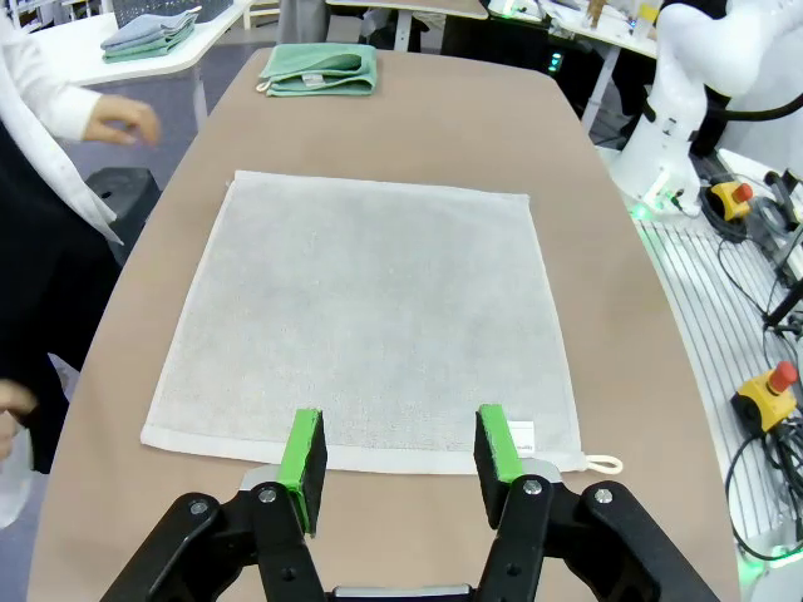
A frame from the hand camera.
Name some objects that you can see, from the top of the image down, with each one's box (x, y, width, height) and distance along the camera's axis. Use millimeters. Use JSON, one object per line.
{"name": "folded blue towel", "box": [102, 10, 95, 40], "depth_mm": 705}
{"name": "folded green towel", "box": [103, 24, 91, 39], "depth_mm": 739}
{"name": "folded green towel", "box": [257, 43, 119, 54], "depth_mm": 654}
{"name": "white cloth", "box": [142, 172, 444, 302], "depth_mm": 414}

